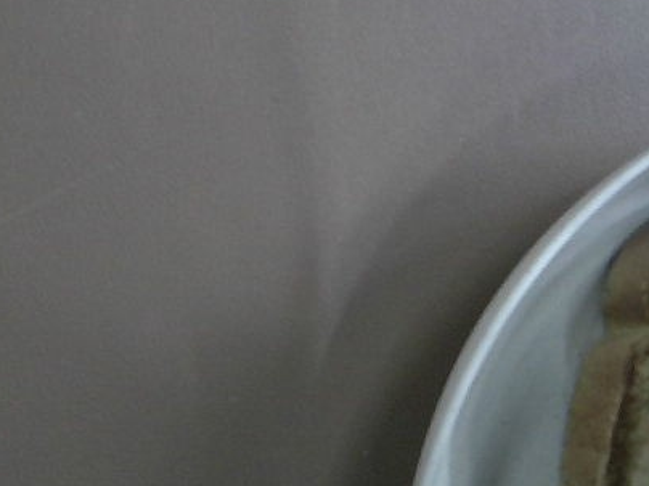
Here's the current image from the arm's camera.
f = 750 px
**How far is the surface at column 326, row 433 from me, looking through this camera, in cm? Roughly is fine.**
17 centimetres

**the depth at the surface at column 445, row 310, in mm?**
175 millimetres

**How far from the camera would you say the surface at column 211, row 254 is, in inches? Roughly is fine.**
6 inches

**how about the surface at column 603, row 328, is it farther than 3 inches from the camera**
yes

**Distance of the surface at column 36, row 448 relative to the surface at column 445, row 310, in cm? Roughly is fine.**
9 centimetres

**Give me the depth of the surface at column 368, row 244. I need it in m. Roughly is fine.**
0.17 metres

